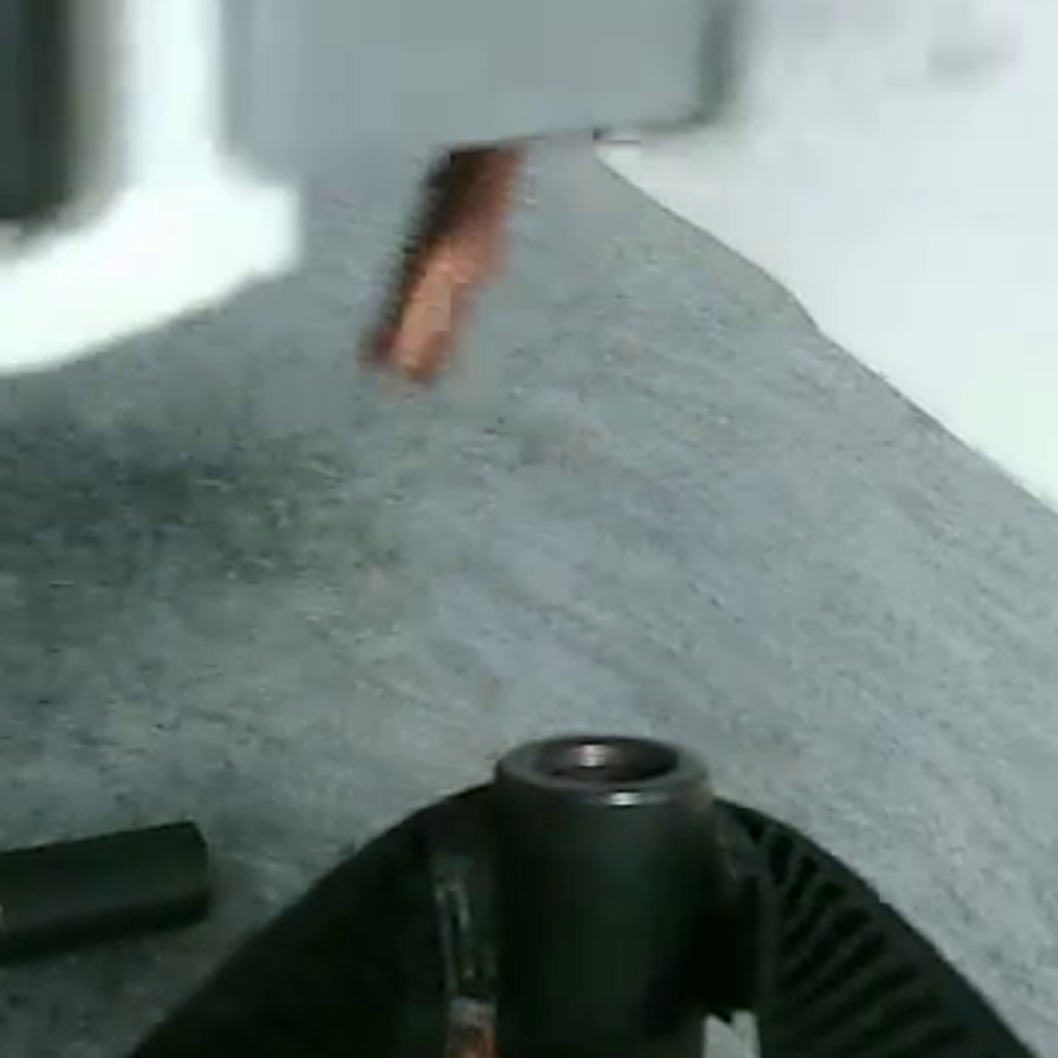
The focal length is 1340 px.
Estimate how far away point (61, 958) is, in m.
0.214
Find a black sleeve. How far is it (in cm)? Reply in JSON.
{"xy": [597, 961], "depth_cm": 10.9}
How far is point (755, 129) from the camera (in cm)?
52.7
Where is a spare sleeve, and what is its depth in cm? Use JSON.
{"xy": [90, 886], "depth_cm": 21.1}
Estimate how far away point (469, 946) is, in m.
0.111
